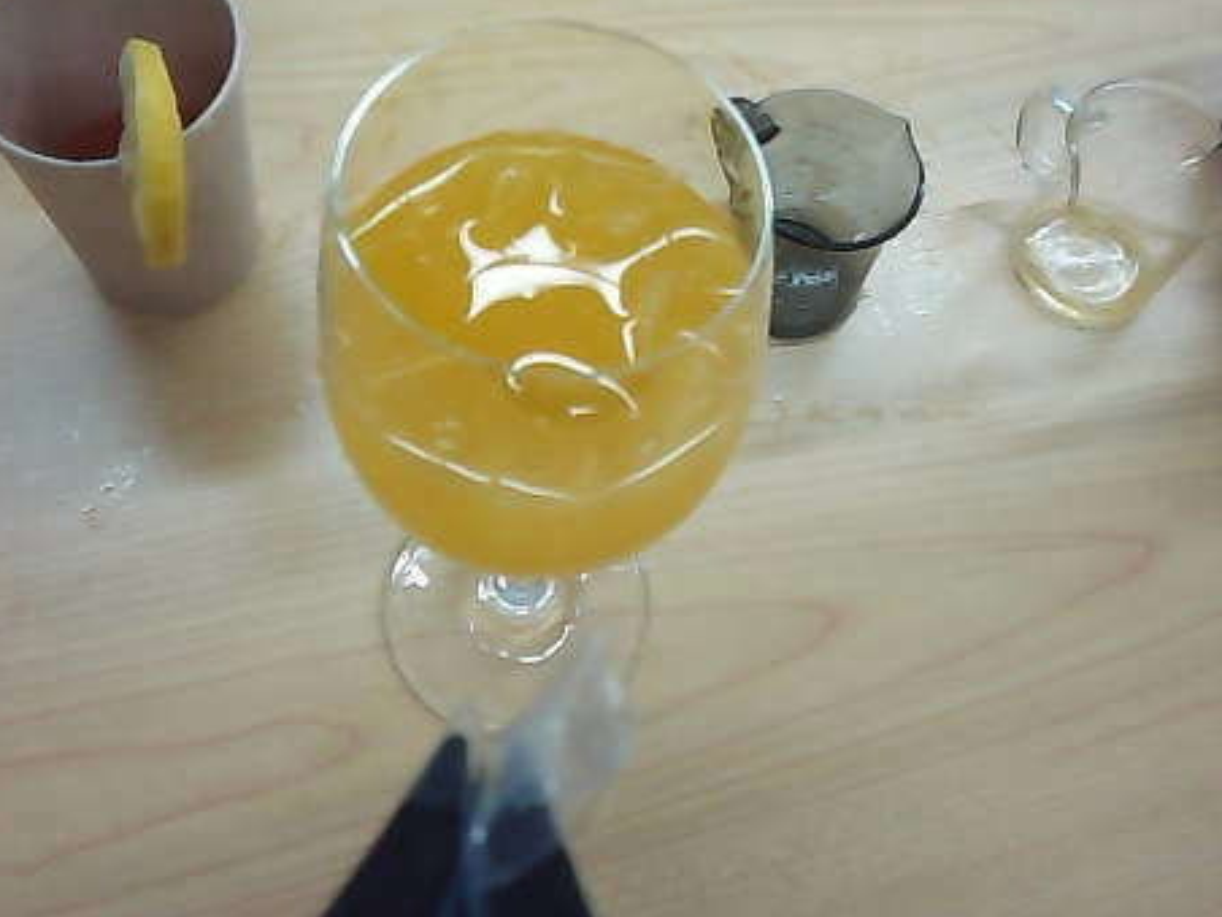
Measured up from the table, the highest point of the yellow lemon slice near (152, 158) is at five inches.
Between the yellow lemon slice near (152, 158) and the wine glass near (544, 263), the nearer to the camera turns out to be the wine glass.
